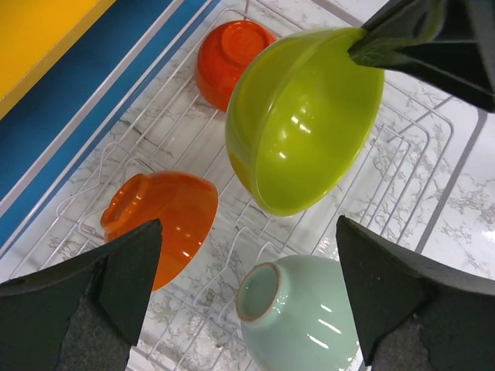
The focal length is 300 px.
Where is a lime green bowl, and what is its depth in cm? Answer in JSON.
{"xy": [305, 103], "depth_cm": 21.2}
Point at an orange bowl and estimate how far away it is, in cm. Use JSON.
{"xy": [179, 199], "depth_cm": 24.4}
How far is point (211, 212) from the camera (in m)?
0.247
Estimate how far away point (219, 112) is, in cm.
37.9
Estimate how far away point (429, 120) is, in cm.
41.1
